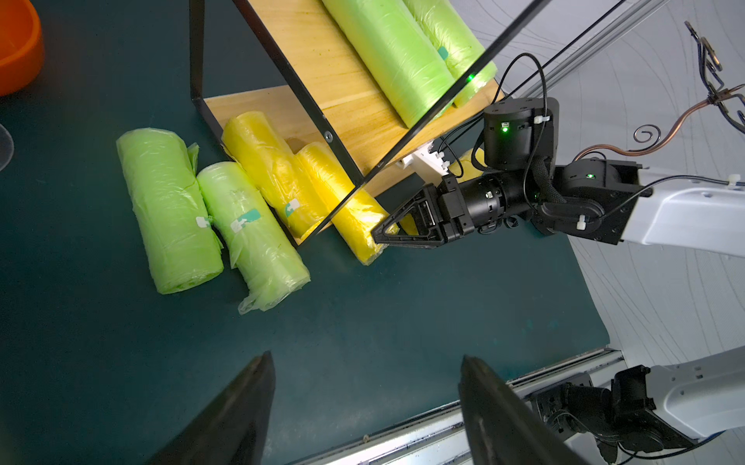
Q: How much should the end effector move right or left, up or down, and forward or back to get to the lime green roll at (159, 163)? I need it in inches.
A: 7.1 in left, then 1.2 in up, then 6.3 in forward
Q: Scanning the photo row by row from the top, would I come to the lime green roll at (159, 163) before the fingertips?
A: yes
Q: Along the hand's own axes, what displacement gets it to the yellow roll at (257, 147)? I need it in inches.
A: 4.5 in left, then 1.3 in up, then 8.2 in forward
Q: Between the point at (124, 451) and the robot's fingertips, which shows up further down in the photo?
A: the point at (124, 451)
